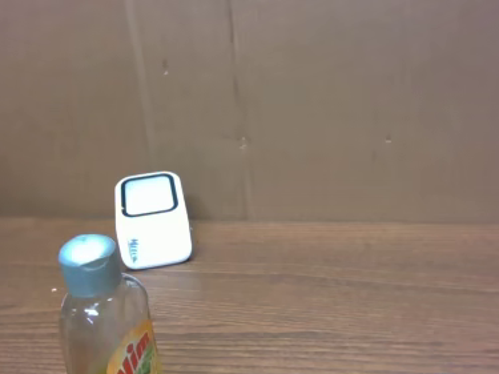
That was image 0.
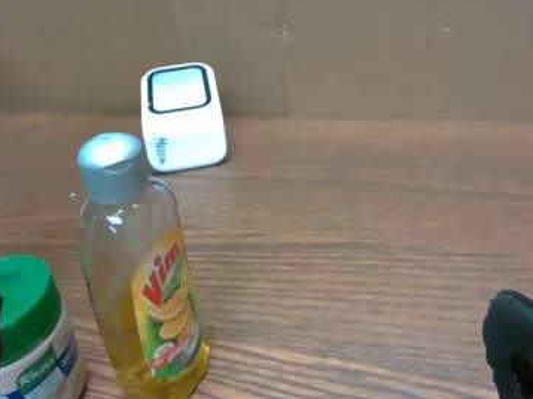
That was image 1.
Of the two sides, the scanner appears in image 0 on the left.
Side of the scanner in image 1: left.
